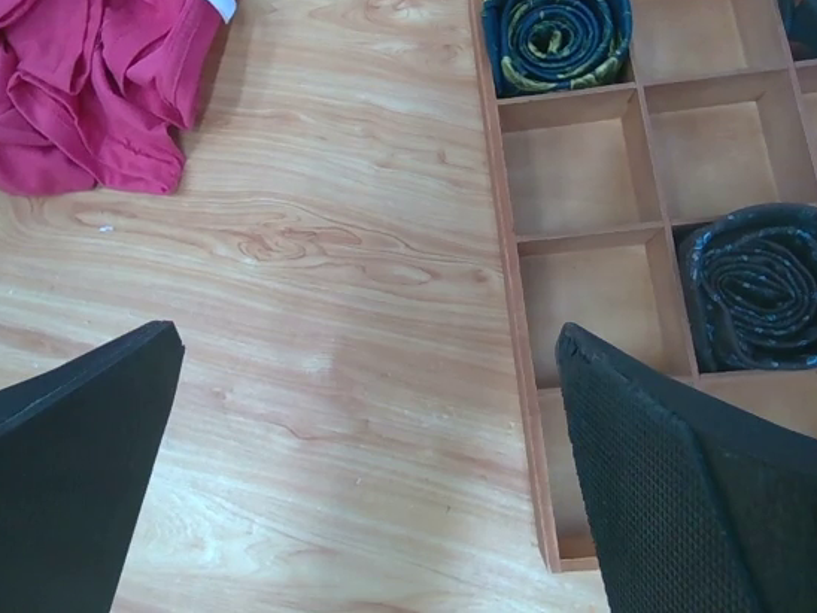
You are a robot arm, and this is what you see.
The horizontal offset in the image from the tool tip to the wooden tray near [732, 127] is 0.220 m to the right.
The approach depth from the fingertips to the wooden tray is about 0.234 m.
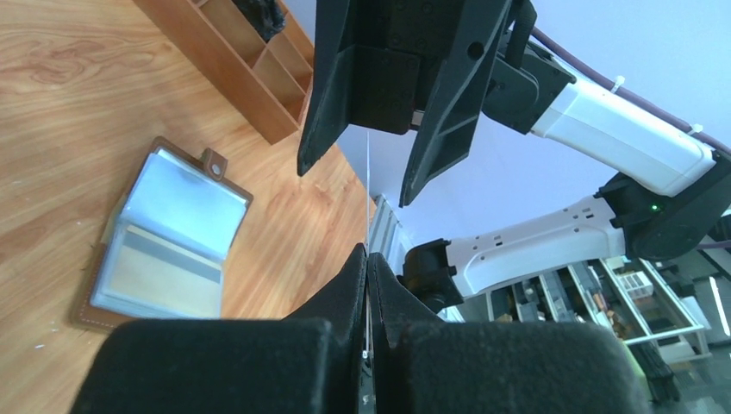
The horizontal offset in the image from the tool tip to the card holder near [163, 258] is 0.162 m to the left.
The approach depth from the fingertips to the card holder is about 0.070 m.
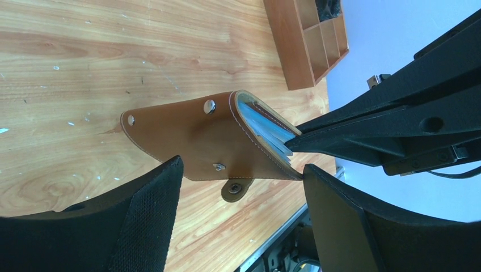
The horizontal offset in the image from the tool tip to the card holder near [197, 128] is 0.025 m to the left.
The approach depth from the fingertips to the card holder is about 0.008 m.
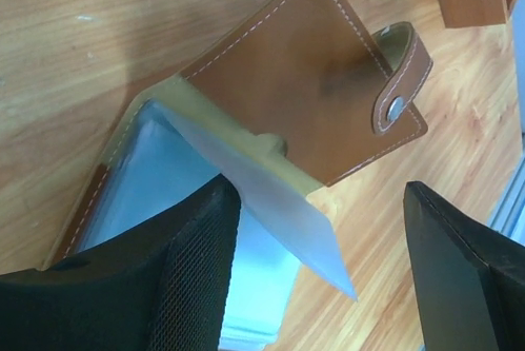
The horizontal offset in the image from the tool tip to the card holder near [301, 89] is 0.009 m to the left.
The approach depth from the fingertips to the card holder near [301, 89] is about 0.037 m.
